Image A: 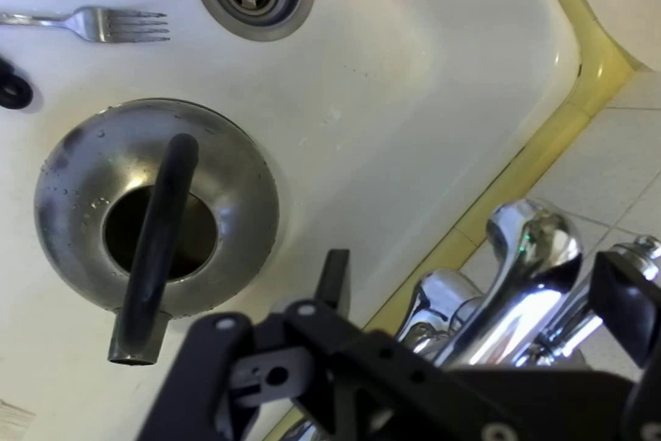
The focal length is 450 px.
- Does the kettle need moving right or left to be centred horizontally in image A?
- right
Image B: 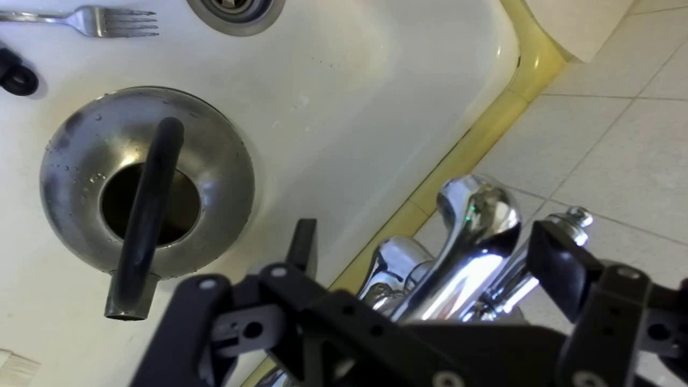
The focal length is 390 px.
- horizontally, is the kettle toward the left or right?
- left
